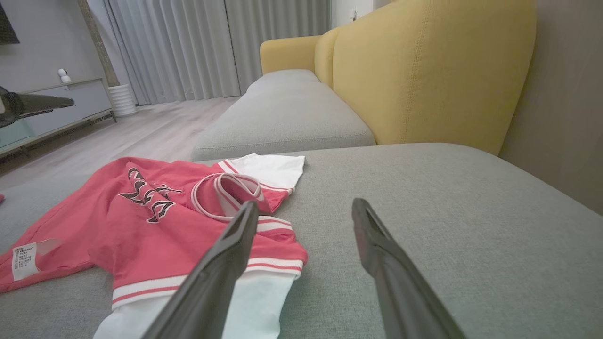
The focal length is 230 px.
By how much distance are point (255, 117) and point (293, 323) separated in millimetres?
712

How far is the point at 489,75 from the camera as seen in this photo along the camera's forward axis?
1.706 feet

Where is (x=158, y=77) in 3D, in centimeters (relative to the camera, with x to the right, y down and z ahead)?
(-221.6, -171.2, 353.9)

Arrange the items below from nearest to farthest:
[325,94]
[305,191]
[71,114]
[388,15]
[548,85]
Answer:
[305,191], [548,85], [388,15], [325,94], [71,114]

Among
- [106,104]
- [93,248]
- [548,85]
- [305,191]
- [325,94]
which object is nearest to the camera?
[93,248]

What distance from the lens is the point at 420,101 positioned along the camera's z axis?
1.840 ft

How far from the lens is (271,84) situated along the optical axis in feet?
5.216

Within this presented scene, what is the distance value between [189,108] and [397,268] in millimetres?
3546

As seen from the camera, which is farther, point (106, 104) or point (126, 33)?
point (126, 33)

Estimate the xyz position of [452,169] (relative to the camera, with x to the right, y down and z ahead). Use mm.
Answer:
(239, -29, 364)

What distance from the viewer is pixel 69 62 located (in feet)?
7.945

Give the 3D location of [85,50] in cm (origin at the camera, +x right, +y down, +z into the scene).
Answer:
(-256.5, -163.1, 262.0)

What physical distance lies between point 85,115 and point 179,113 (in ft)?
3.052

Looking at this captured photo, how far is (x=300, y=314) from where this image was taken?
0.184m

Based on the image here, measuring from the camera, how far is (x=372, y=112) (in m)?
0.752

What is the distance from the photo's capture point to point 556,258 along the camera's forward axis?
0.684 ft

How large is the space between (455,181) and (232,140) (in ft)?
1.837

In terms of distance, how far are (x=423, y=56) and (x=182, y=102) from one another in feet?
12.916

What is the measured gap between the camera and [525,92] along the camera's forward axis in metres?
0.547

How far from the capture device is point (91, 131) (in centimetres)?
247.1

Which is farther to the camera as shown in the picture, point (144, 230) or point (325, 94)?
point (325, 94)

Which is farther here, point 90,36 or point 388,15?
point 90,36

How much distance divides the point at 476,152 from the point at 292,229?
417mm
